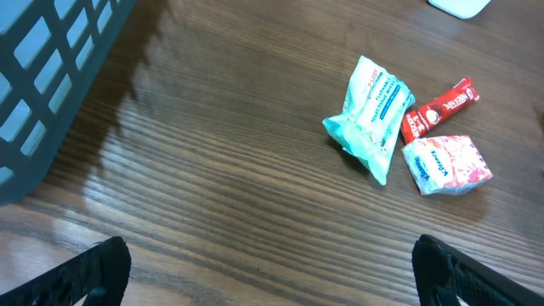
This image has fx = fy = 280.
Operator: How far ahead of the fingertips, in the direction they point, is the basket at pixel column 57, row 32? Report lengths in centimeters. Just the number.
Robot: 9.4
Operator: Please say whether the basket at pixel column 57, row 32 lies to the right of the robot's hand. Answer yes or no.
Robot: no
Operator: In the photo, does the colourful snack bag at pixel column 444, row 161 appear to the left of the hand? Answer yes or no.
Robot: no
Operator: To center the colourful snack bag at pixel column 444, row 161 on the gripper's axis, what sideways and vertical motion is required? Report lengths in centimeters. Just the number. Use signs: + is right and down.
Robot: [17.0, 5.3]
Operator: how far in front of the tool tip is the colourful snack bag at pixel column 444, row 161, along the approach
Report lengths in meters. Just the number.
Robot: 0.169
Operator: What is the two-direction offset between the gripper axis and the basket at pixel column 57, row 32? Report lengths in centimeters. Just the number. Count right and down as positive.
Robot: [-11.9, -6.6]
